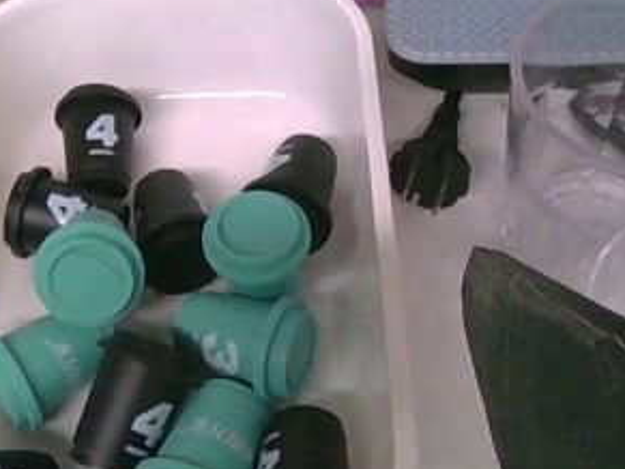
range the surface at column 89, row 166 to the surface at column 490, row 9 ... 16.8 cm.
foreground pick, the surface at column 587, row 427 vs the surface at column 490, row 9 ... The surface at column 587, row 427.
the surface at column 86, row 444 camera depth ... 26.1 cm.
the surface at column 385, row 302 distance from lens ... 24.1 cm.
the surface at column 48, row 46 distance from viewpoint ... 33.8 cm.
camera-to-surface at column 89, row 166 distance ... 32.3 cm.
the surface at column 48, row 46 distance from the surface at column 385, row 302 ... 18.9 cm.
